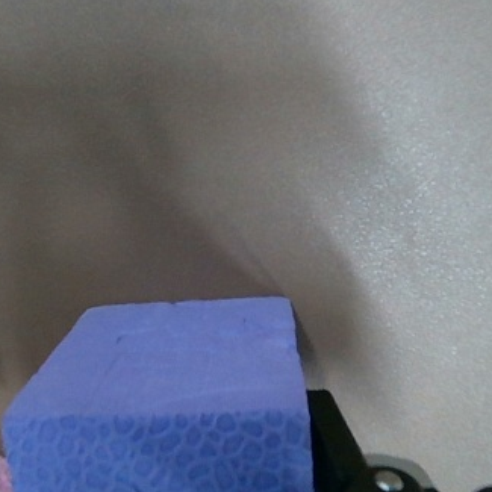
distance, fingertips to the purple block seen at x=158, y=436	6.1 cm
